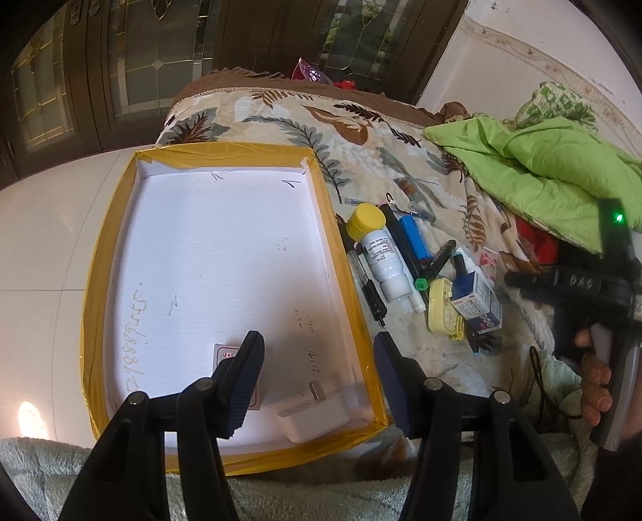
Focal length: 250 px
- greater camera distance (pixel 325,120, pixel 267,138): Pixel 325,120.
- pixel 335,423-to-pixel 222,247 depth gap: 84 mm.
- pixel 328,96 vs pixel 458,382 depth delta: 304 mm.
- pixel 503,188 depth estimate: 402 mm.
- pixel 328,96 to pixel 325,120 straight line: 173 mm.
